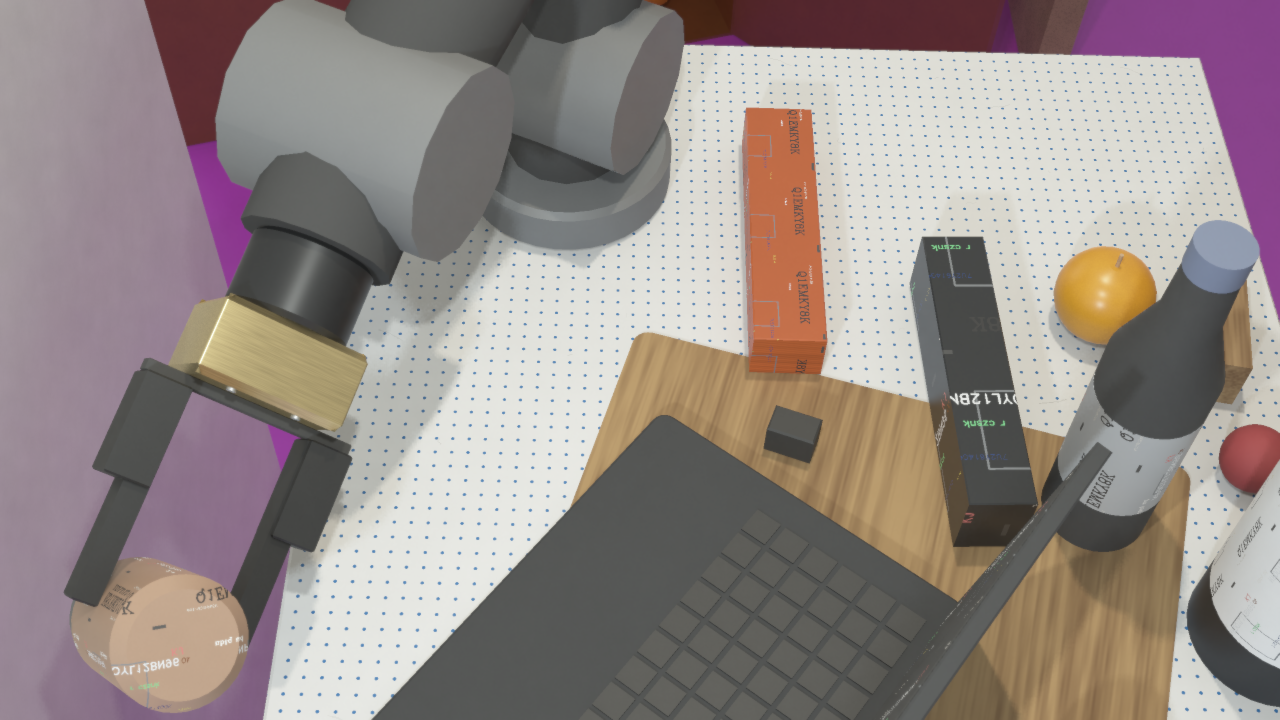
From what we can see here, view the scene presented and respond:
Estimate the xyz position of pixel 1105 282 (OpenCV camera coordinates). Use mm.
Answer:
(278, -46, 930)

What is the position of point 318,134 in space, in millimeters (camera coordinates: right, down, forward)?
(-155, -109, 749)

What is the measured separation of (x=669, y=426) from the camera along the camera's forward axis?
908 mm

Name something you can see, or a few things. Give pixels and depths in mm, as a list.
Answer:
- jar (163, 635): 683 mm
- ball (1249, 456): 882 mm

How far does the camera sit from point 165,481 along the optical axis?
118.7 centimetres

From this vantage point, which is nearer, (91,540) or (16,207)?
(91,540)

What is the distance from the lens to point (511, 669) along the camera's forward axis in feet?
2.67

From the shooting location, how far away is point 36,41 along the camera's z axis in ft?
2.96

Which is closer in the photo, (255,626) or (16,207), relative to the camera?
(255,626)

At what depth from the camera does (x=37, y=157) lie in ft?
2.98

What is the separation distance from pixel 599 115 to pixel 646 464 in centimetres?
20.5

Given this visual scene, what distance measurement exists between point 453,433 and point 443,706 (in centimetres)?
17.8

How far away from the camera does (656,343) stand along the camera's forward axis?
0.96 meters

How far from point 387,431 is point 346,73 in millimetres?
246

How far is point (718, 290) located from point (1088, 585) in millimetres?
289

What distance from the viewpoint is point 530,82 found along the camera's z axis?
36.13 inches

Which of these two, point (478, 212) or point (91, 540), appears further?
point (478, 212)

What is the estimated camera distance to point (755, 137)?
3.340 ft
